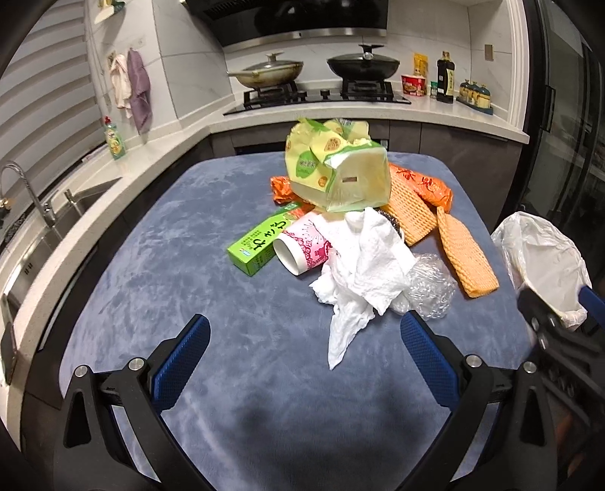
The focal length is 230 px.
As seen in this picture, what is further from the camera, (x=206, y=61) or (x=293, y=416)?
(x=206, y=61)

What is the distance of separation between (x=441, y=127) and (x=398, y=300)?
75.7cm

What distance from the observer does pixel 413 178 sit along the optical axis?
0.333m

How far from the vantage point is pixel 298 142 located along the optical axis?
0.975ft

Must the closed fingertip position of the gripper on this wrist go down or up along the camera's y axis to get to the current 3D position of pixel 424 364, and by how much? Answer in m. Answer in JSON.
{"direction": "down", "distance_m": 0.017}

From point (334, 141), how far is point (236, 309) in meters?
0.223

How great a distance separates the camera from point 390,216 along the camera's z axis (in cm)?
27.5

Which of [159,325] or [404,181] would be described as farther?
[404,181]

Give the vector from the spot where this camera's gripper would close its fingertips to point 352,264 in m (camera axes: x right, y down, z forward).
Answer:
(0.046, -0.017, 0.081)

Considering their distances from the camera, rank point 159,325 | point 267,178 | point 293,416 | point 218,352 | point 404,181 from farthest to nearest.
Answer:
point 267,178, point 404,181, point 159,325, point 218,352, point 293,416

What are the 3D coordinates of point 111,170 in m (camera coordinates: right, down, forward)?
(-0.751, -0.294, 0.643)

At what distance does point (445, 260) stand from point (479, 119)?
29.73 inches

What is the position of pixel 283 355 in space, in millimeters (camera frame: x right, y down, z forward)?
(-20, 109, 212)

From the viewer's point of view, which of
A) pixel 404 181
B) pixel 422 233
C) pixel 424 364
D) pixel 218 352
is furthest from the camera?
pixel 404 181

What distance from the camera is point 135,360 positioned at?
6.4 centimetres

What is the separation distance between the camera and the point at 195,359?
0.294 ft

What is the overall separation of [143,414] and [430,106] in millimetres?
1033

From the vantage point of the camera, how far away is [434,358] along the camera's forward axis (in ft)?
0.243

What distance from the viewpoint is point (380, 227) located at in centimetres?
21.3

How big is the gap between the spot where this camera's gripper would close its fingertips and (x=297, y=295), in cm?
13.3

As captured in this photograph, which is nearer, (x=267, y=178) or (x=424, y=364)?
(x=424, y=364)

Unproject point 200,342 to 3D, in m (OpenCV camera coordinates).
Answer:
(-0.049, 0.047, 0.098)

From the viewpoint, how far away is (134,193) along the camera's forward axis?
1.545 ft

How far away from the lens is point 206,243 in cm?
34.4

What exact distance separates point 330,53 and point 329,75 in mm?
136

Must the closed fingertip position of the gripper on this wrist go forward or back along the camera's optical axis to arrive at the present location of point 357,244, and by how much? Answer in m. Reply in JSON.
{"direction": "forward", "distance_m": 0.088}

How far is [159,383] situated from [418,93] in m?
1.276
